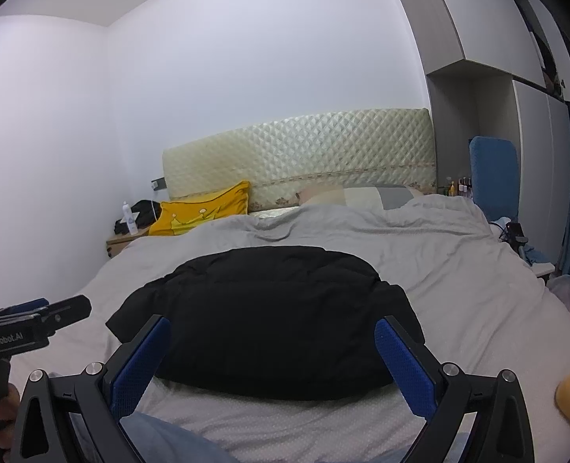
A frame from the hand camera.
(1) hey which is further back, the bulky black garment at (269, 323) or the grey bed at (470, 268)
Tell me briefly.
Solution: The grey bed, I'd say.
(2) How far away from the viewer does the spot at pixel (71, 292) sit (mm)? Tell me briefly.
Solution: About 1034 mm.
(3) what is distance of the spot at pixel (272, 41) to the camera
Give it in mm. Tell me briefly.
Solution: Estimated at 1190 mm.
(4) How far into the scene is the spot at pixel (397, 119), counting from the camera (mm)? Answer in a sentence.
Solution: I'd estimate 1190 mm.
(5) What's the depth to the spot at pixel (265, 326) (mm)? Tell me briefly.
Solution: Estimated at 326 mm.
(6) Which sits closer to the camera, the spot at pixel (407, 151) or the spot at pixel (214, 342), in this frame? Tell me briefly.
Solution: The spot at pixel (214, 342), it seems.
